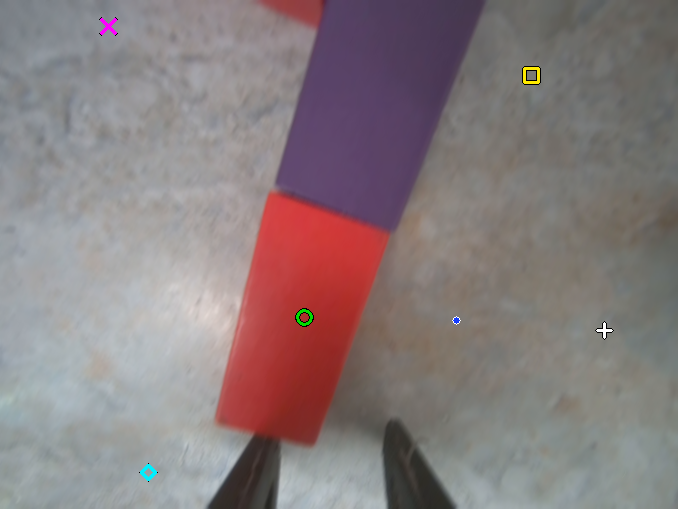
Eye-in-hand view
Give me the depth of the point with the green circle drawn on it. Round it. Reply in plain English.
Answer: About 7 centimeters.
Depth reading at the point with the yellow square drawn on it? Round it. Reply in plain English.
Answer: The depth is 8 centimeters.
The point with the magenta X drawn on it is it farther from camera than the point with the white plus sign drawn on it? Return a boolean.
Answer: false
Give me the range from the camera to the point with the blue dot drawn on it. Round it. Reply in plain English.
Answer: The point with the blue dot drawn on it sits about 9 centimeters away.
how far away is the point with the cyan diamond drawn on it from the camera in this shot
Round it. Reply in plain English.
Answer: Depth: 10 centimeters.
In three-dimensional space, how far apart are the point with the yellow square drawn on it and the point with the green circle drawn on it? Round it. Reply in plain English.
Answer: That's roughly 8 centimeters.
